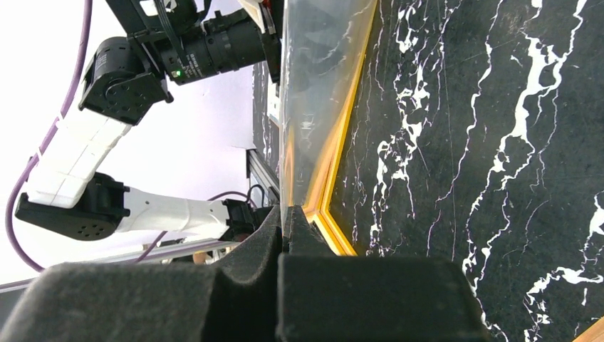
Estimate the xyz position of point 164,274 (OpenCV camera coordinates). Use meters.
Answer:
(-0.014, 0.010, 0.032)

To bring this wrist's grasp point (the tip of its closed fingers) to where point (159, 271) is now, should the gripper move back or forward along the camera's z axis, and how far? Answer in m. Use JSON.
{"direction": "back", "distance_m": 0.117}

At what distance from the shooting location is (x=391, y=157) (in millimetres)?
334

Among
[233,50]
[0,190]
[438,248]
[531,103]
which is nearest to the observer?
[531,103]

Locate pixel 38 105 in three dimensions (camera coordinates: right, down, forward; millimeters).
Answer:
(-607, -157, 702)

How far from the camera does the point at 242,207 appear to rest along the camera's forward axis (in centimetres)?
65.8

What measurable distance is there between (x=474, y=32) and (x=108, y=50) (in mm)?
342

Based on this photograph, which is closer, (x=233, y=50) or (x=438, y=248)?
(x=438, y=248)

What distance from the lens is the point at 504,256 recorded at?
8.94 inches

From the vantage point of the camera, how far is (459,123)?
251 mm

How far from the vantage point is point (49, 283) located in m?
0.031

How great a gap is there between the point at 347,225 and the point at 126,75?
0.323m

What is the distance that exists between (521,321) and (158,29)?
0.392 metres

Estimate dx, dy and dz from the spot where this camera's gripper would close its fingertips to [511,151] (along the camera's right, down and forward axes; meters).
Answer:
(0.154, -0.034, 0.065)

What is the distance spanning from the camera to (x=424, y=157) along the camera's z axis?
0.290 meters

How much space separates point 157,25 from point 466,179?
12.28 inches

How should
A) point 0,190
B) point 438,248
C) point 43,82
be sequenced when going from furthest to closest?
point 0,190 → point 43,82 → point 438,248

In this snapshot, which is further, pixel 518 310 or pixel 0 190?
pixel 0 190

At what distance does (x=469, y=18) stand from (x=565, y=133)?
110mm

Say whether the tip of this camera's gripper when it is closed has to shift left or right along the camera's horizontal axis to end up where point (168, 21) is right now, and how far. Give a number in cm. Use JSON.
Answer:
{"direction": "left", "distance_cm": 11.7}

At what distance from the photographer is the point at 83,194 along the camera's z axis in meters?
0.444

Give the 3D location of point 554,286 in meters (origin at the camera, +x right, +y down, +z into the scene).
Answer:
(0.164, 0.073, 0.199)

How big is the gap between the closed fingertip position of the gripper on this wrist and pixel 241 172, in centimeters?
85.0

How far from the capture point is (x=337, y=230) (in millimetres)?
460

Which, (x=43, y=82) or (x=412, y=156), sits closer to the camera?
(x=412, y=156)

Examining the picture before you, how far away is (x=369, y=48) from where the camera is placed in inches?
13.68

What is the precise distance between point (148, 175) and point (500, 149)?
869 mm
